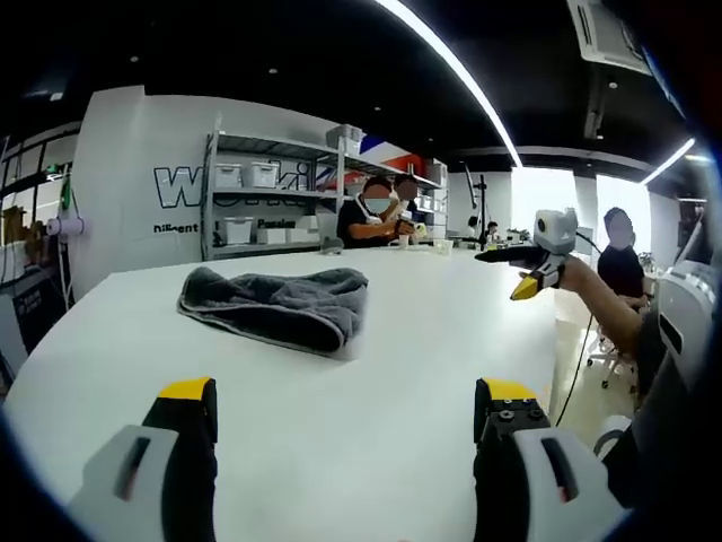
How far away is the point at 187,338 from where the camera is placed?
284 millimetres

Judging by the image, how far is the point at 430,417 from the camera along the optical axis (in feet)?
0.579

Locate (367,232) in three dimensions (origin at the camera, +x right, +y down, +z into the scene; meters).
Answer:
(0.072, -0.287, 1.604)

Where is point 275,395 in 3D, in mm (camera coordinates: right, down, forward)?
(-78, 118, 201)

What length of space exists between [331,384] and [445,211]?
613.4 cm

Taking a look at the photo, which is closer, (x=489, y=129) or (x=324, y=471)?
(x=324, y=471)

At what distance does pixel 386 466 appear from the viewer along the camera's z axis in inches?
4.97

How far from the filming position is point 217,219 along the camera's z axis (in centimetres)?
248.8

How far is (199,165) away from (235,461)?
10.081 ft

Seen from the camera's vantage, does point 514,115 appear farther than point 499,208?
No

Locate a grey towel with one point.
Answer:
(278, 305)

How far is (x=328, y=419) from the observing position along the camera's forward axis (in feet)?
0.580

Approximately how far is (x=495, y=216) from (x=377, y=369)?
22.960 ft

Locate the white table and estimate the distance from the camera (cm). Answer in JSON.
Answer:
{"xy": [339, 407], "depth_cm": 19.3}

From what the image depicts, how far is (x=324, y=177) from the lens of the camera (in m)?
3.515

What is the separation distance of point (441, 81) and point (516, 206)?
4456mm

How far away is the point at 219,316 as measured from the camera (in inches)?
13.43

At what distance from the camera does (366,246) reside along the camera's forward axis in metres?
1.778

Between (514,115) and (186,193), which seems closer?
(186,193)
